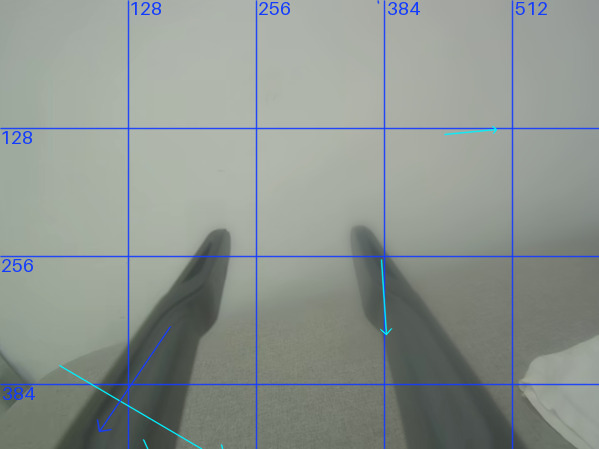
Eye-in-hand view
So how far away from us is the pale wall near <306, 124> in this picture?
0.477 m
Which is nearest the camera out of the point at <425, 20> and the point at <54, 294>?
the point at <425, 20>
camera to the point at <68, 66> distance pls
0.424 m
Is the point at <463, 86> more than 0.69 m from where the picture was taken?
no
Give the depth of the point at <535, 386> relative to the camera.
0.225 m
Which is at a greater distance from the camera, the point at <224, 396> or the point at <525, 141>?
the point at <525, 141>
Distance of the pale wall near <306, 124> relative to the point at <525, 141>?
0.383 m
